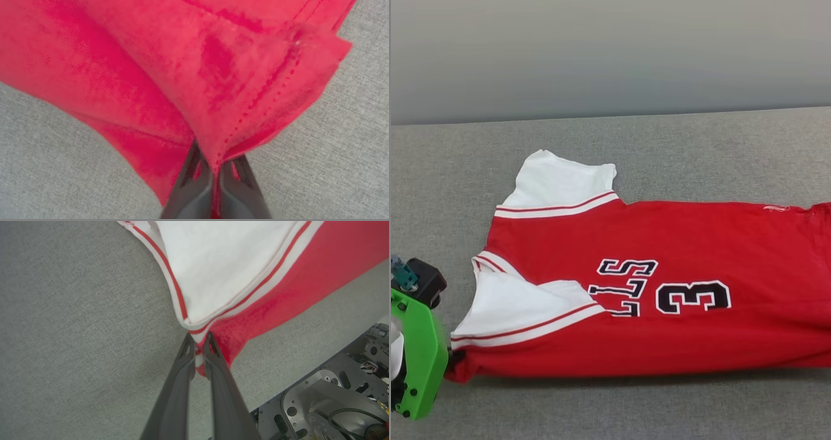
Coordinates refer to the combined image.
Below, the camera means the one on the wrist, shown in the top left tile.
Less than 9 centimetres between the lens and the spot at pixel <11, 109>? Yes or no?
no
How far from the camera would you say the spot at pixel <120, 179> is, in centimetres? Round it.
18 centimetres or so.
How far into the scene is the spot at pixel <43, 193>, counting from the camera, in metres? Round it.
That's 0.20 metres.
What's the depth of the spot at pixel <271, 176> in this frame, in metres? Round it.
Approximately 0.17 metres.
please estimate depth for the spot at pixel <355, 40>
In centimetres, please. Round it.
17 centimetres from the camera.
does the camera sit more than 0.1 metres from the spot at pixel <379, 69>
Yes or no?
yes
